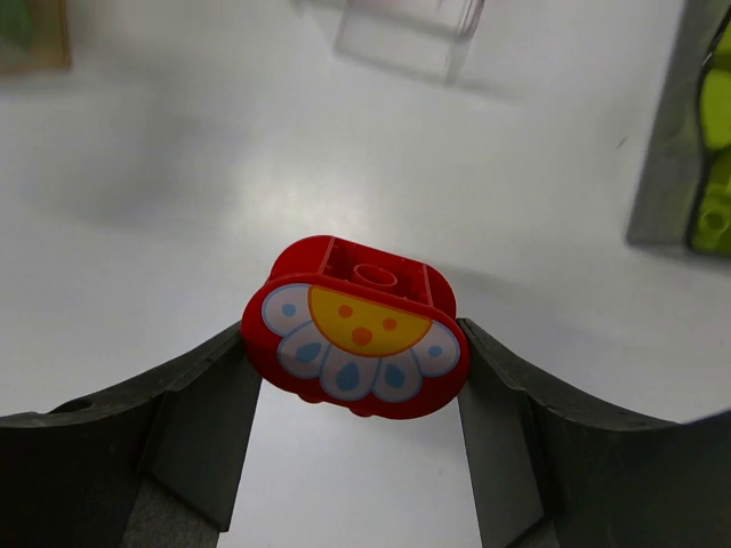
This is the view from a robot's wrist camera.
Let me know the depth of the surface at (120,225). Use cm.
Its depth is about 26.9 centimeters.
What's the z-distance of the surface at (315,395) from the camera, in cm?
Somewhere near 12.6 centimeters.
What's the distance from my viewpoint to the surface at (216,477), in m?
The surface at (216,477) sits about 0.104 meters away.
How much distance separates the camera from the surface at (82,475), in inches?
The surface at (82,475) sits about 2.3 inches away.
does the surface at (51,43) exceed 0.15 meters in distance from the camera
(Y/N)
Y
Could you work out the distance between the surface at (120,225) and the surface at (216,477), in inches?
It's about 8.5 inches.
